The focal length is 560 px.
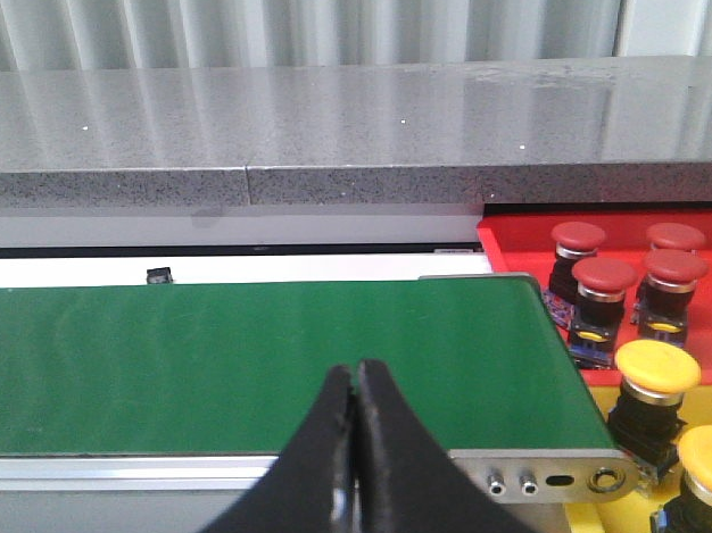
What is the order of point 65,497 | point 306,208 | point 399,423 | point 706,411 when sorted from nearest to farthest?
1. point 399,423
2. point 65,497
3. point 706,411
4. point 306,208

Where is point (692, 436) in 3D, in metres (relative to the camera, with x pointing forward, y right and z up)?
(0.237, 0.140, -0.071)

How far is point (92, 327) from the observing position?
0.340 metres

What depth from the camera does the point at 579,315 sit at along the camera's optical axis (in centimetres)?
37.8

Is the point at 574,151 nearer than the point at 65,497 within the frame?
No

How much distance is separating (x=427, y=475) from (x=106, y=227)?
569 mm

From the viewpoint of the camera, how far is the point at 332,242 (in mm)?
572

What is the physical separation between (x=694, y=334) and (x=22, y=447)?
1.439ft

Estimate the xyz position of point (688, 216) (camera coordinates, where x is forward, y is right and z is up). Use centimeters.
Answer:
(52.3, 30.7, 4.6)

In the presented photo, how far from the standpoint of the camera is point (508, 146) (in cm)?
54.3

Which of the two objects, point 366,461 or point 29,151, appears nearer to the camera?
point 366,461

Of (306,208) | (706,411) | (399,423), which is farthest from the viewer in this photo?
(306,208)

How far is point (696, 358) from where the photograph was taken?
40.2cm

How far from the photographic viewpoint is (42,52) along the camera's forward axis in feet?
3.124

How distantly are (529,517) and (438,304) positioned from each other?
0.438 ft

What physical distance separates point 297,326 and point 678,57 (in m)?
0.901

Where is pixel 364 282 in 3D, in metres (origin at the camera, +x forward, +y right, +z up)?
(0.374, 0.006, -0.011)

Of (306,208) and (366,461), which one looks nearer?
(366,461)

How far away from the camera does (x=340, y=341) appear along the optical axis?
0.320 meters

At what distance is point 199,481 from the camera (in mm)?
250

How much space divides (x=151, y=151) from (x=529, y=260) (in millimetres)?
387

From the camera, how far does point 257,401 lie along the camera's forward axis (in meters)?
0.278

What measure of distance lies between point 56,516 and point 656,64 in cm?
96.9
